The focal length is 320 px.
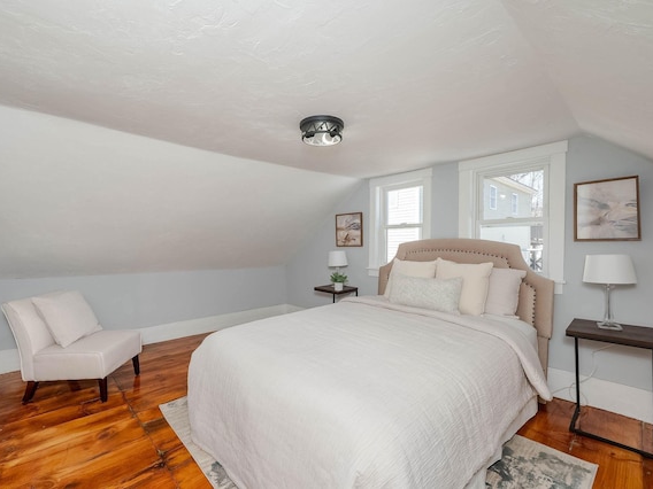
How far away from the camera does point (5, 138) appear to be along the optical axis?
2030mm

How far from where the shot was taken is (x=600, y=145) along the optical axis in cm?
256

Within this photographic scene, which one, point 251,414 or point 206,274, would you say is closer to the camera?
point 251,414

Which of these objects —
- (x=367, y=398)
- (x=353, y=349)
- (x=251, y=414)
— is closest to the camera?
(x=367, y=398)

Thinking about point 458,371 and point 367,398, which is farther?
point 458,371

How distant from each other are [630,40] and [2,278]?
15.8 ft

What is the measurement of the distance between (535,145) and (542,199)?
0.49 metres

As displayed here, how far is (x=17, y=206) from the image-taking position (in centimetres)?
250

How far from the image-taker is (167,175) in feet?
9.31

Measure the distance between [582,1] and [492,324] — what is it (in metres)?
1.95

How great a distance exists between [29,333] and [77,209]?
42.7 inches

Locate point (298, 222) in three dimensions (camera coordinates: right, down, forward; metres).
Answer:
(-0.42, -0.33, 4.56)

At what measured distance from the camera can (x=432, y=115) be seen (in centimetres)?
212

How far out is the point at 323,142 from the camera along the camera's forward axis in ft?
7.22

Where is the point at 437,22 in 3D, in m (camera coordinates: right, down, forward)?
(0.41, -0.83, 1.19)

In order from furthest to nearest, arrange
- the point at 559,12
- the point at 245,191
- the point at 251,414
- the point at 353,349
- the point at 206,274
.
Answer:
the point at 206,274 → the point at 245,191 → the point at 353,349 → the point at 251,414 → the point at 559,12

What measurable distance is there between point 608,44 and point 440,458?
157cm

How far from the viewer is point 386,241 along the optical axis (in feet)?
13.8

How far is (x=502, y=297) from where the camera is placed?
8.93ft

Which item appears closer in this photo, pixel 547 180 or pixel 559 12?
pixel 559 12

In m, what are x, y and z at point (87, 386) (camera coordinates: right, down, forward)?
(-2.20, 1.31, 2.82)

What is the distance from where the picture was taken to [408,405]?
50.8 inches

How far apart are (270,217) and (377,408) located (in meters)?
3.20
